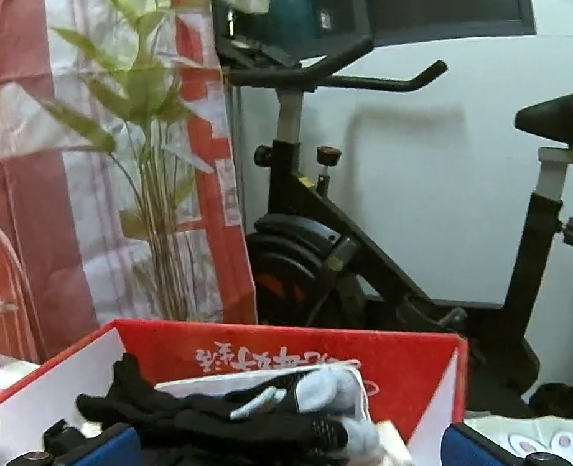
pixel <326, 209> further from lens than pixel <328, 119> No.
Which is the closer of the two, pixel <315, 280> or pixel <152, 313>? pixel <152, 313>
Checking: how far is pixel <455, 214> from my camera right now in cm? 116.5
how far away is pixel <325, 89> from the camera in this shot
Answer in cm. 131.0
